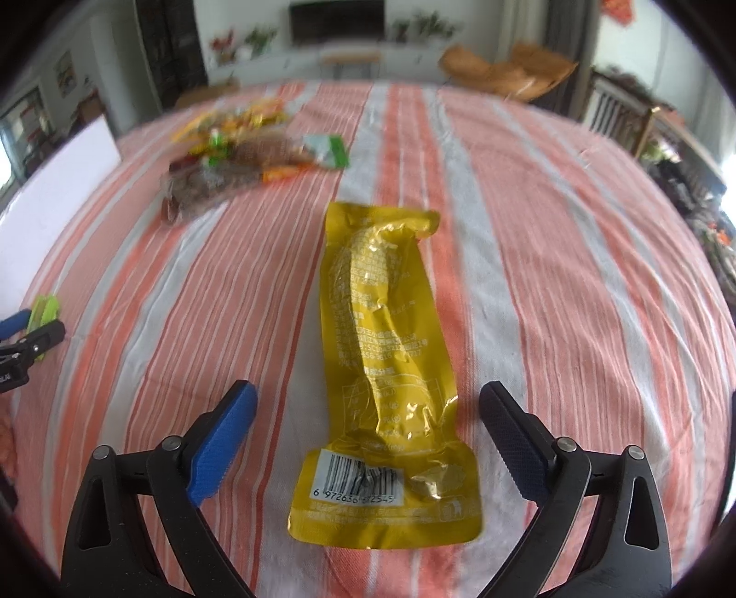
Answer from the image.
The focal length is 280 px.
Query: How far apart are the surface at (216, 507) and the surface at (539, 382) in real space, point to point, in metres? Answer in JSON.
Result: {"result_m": 0.15}
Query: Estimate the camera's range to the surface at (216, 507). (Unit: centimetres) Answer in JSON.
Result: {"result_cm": 8}
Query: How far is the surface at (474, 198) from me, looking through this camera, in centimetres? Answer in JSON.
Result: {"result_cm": 18}
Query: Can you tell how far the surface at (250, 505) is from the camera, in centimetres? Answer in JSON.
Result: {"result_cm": 8}
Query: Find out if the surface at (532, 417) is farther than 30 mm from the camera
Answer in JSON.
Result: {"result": true}
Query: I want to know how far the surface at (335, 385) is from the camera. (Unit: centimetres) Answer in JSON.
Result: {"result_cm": 10}
